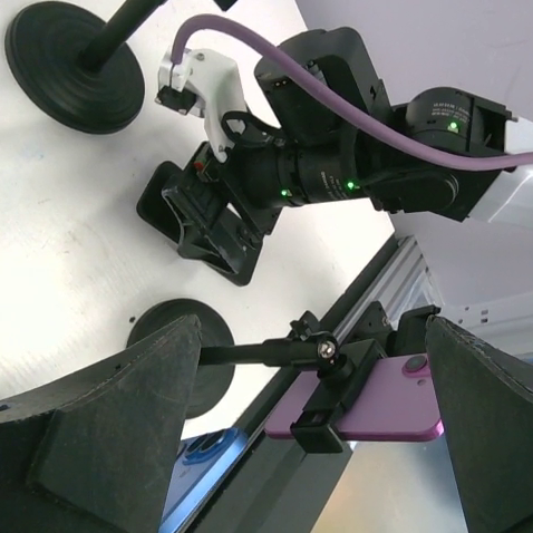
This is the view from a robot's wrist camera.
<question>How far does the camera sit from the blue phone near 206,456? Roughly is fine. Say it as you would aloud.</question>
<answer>Two hundred one millimetres</answer>
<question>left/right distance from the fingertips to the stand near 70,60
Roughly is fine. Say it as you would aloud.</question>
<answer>Two hundred five millimetres left</answer>
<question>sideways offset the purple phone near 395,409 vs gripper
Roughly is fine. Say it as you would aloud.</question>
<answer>Forty-nine millimetres right</answer>
